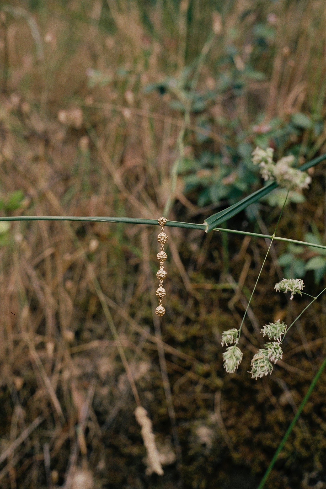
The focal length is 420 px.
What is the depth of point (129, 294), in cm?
41.2
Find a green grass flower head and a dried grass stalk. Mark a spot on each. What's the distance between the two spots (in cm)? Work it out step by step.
Green grass flower head: at (260, 364), depth ≈ 20.7 cm
Dried grass stalk: at (148, 440), depth ≈ 28.6 cm
Difference in the image plane ≈ 9.4 cm
Depth difference = 28.6 − 20.7 = 7.9 cm
Distance = √(difference in the image plane² + depth difference²) = √(9.4² + 7.9²) = 12.3 cm
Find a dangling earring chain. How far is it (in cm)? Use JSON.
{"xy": [162, 270], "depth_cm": 24.5}
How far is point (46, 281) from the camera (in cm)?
42.3
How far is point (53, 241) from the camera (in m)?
0.427
